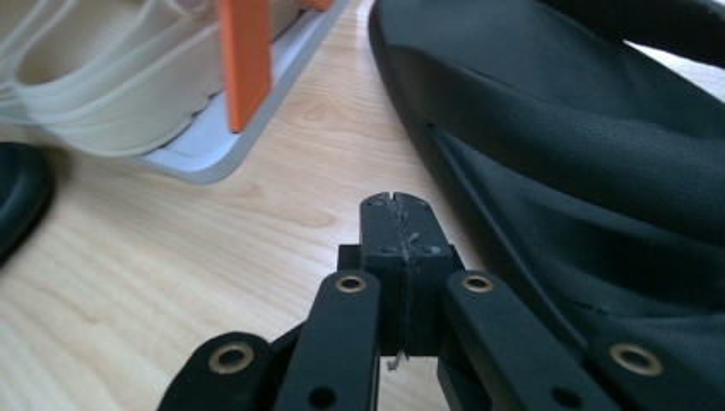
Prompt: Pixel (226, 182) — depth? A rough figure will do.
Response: 21 centimeters

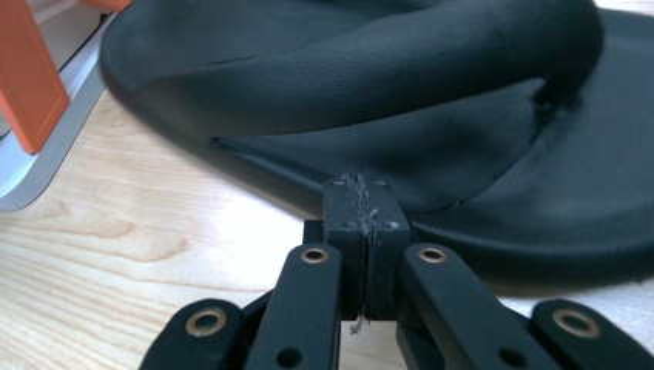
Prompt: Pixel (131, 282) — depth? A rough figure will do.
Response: 15 centimeters

